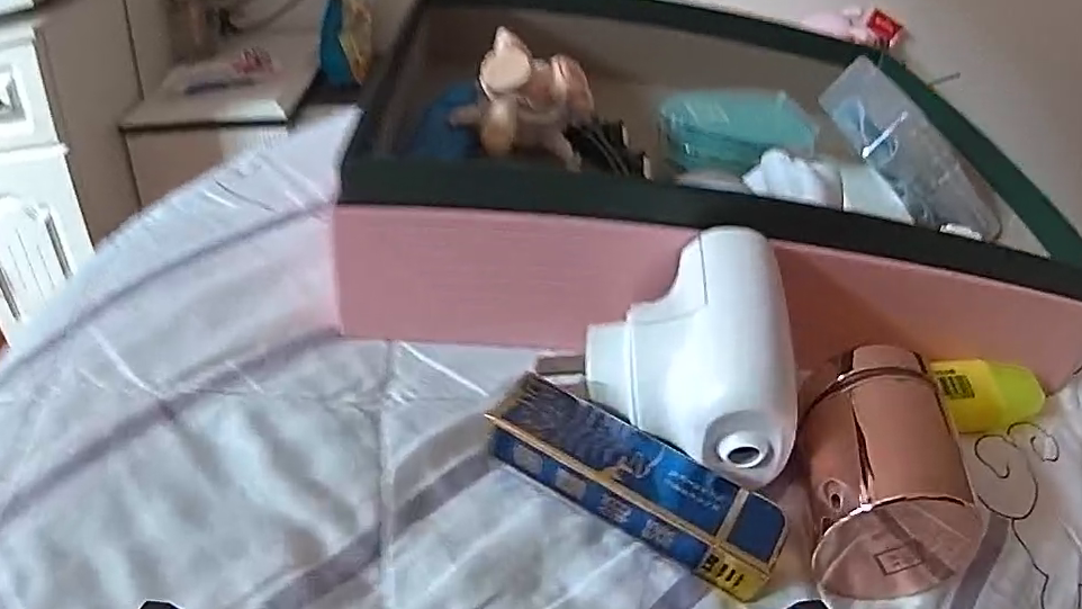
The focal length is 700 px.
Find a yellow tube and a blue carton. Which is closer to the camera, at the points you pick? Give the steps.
Yellow tube: pixel (994, 393), depth: about 18.9 cm
Blue carton: pixel (634, 494), depth: about 15.8 cm
Compare the depths: 15.8 < 18.9
Answer: blue carton
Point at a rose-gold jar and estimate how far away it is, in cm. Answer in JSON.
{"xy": [887, 477], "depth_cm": 13.7}
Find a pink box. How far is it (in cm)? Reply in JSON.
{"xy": [550, 286], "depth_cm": 19.2}
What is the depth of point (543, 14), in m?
0.334
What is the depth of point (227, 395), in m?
0.184
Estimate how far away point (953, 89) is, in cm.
116.3
